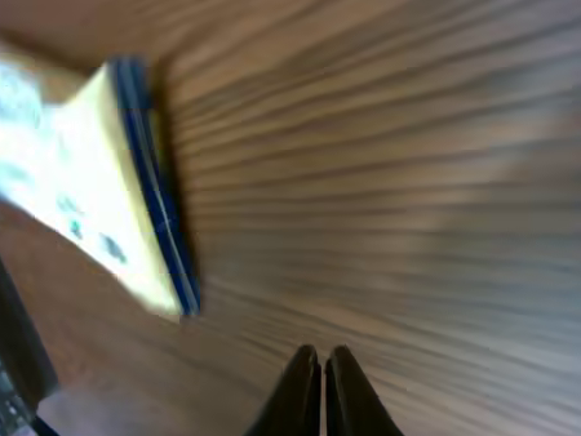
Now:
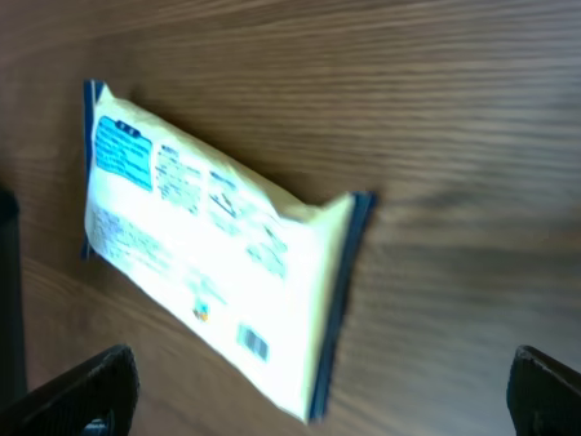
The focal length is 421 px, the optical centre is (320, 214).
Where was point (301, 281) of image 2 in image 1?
[105, 168]
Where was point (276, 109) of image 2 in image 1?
out of view
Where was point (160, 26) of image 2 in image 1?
out of view
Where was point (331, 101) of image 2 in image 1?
out of view
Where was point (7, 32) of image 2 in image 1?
out of view
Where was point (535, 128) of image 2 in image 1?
out of view
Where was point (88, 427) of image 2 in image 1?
on the gripper
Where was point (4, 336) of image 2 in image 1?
out of view
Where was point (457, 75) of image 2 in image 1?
out of view
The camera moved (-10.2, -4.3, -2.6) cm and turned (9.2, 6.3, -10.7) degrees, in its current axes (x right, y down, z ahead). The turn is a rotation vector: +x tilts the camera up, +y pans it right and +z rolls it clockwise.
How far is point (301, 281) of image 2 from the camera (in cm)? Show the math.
Match in image 1: (105, 168)
Lens distortion: small
Corrected for the turn = (105, 168) rotated by (-9.2, -6.3, 10.7) degrees = (53, 189)
Shift in x = 53 - 301 = -248 px
Pixels from centre = 53 - 320 = -267 px
Depth = (focal length × move right - pixels from centre × move ahead) / shift = (421 × (-10.2) - (-267) × (-2.6)) / (-248) = (-4294.2 - 694.2) / (-248) = -4988.4 / (-248) = 20.1 cm
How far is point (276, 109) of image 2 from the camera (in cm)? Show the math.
Match in image 1: out of view, so can't triangulate
Estimated depth ≈ 23.6 cm
